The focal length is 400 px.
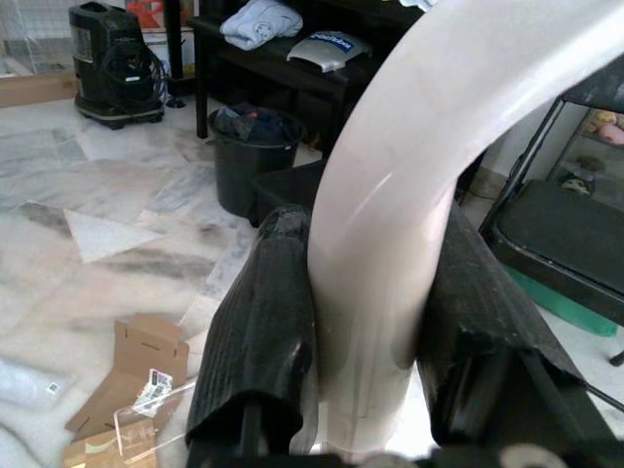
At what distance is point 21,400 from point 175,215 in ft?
1.881

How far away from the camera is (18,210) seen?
3.486 feet

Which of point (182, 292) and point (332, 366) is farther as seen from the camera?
point (182, 292)

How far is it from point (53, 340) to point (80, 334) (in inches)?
1.90

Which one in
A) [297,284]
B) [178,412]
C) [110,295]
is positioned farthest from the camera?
[110,295]

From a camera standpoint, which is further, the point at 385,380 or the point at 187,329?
the point at 187,329

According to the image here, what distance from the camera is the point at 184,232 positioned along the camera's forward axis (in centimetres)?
109.1

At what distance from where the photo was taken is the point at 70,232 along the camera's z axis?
1.025m

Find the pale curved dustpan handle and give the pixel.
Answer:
(409, 195)

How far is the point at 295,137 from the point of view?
3.618ft

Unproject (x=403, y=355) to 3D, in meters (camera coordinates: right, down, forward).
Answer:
(0.016, 0.024, 0.072)

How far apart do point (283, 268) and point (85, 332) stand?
0.911m

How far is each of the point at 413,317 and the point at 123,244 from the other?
108.1 cm

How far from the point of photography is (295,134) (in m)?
1.121

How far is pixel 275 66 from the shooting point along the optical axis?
111.9 cm

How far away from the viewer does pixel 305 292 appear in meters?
0.063

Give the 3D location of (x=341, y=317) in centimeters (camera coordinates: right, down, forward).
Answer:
(0.5, 1.5, 6.5)

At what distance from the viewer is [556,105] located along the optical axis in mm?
780
